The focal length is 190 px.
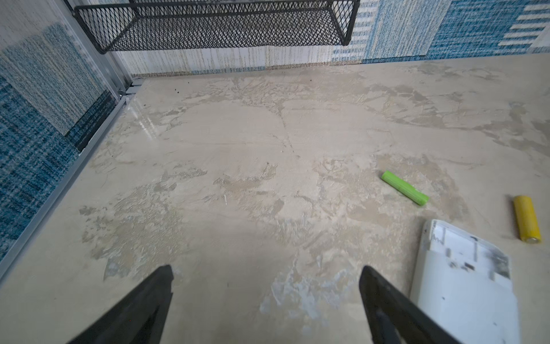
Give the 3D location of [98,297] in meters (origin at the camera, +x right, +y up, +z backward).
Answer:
(-0.133, -0.099, -0.155)

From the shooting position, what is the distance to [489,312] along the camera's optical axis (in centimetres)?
12.4

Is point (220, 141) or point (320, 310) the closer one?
point (320, 310)

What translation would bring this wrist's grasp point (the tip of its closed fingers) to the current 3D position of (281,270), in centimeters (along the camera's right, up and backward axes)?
(1.5, -3.1, -6.7)

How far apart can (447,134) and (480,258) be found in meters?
0.156

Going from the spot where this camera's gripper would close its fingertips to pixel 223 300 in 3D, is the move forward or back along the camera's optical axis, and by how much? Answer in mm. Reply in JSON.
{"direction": "forward", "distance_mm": 56}

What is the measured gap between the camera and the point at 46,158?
0.277 m

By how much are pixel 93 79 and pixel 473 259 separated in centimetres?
57.2

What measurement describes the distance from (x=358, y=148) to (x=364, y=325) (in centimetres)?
16.8

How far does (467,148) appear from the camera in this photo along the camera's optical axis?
23.1 centimetres

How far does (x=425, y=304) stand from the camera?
0.129 m

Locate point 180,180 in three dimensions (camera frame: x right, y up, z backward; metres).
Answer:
(-0.097, -0.016, -0.223)

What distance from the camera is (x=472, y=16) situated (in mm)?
356

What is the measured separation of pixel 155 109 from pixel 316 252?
1.009 feet

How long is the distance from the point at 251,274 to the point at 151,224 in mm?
110

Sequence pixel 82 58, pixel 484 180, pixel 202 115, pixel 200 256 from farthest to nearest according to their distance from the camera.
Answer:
pixel 82 58 → pixel 202 115 → pixel 484 180 → pixel 200 256

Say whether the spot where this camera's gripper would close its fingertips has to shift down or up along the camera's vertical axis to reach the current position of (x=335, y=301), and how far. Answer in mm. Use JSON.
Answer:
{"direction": "down", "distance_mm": 45}

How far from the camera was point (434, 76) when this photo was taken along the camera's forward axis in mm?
331

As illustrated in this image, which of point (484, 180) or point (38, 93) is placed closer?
point (484, 180)

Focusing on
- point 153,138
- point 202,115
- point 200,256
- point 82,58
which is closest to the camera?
point 200,256

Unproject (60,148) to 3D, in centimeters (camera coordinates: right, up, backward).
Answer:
(-31.4, 2.5, -29.7)

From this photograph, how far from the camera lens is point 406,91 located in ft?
1.012

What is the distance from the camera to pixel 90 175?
23.4 cm

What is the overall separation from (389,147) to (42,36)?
50.3 cm

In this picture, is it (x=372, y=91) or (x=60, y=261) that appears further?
(x=372, y=91)

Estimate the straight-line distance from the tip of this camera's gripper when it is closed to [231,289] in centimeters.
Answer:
7.8

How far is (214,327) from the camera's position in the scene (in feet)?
0.461
